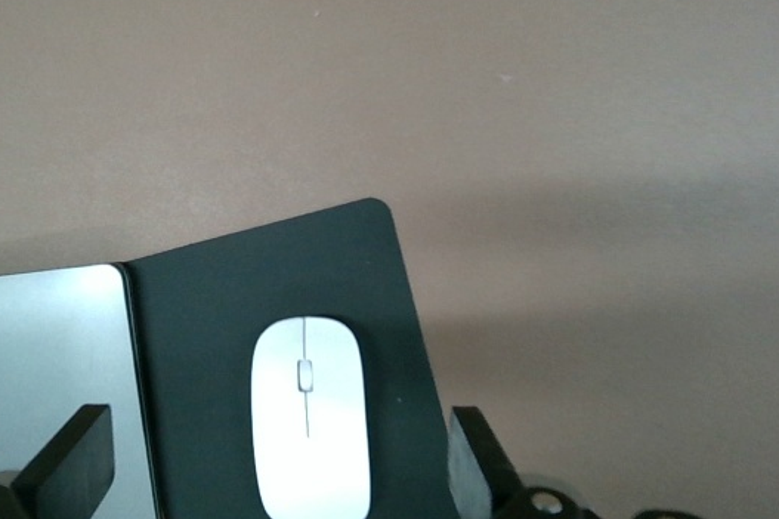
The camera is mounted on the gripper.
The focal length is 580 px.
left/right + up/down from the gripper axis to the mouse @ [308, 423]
0.6 cm right, 4.9 cm down

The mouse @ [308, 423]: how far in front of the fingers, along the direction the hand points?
about 11.7 cm

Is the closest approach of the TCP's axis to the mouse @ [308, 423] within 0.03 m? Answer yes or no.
no

